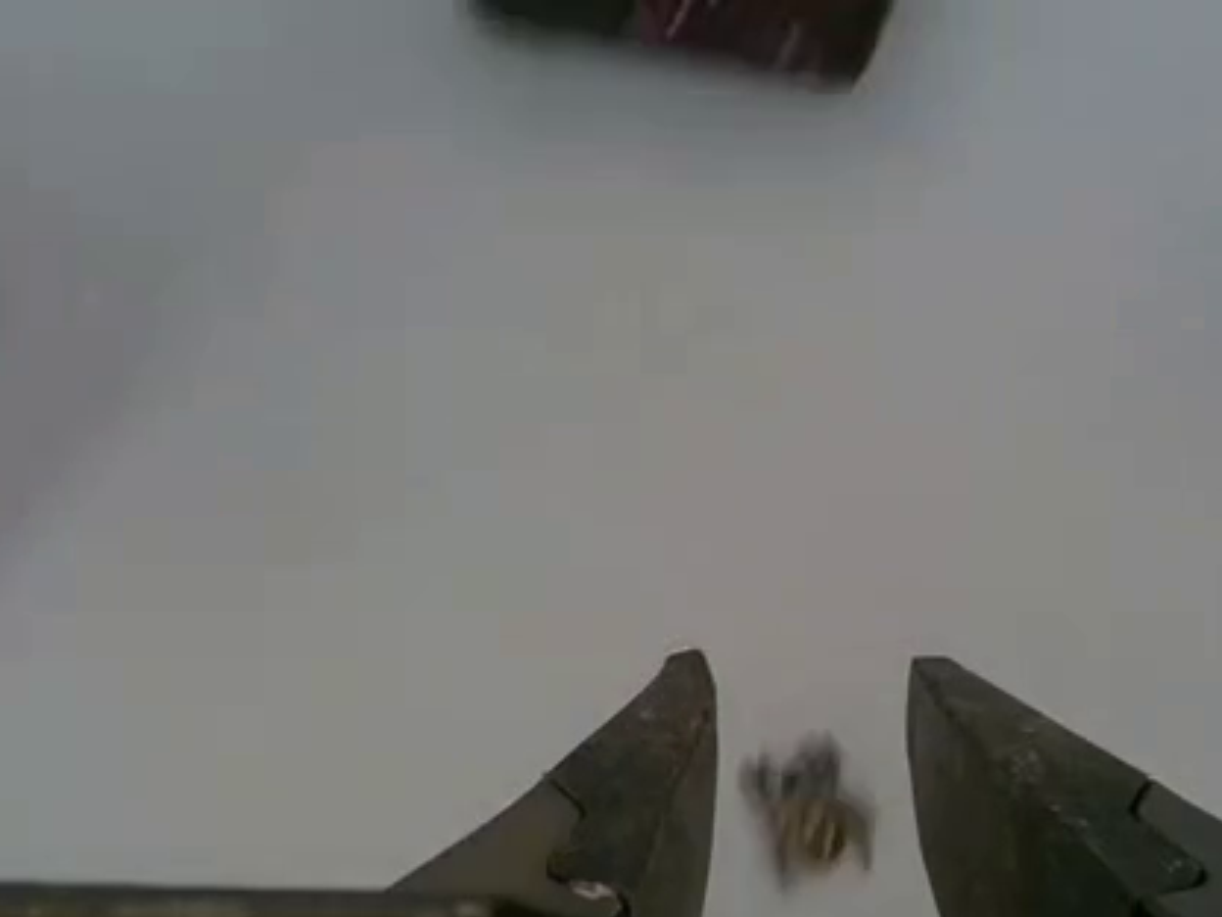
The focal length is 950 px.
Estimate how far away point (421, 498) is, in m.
0.24
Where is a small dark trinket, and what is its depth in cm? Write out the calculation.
Pixel: (815, 818)
Opposite edges: (790, 759), (833, 868)
Size in pixels = √((833 - 790)² + (868 - 759)²) = 117 px
True size ≈ 2.5 cm
Depth = focal length × true size / size in pixels = 950 × 2.5 / 117 = 20.3 cm
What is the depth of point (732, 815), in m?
0.21
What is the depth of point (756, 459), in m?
0.24
